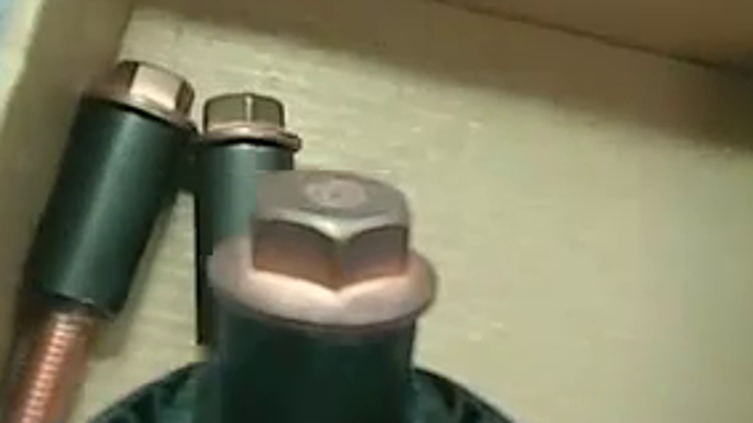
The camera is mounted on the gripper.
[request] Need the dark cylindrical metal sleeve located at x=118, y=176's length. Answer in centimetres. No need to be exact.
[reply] 3
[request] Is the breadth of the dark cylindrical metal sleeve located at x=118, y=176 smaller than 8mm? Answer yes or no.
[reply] no
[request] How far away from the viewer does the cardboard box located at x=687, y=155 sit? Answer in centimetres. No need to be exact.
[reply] 24
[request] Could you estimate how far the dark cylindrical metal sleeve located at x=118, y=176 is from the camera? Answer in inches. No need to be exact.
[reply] 8
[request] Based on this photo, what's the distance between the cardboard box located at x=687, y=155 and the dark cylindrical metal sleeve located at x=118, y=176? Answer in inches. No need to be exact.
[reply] 4
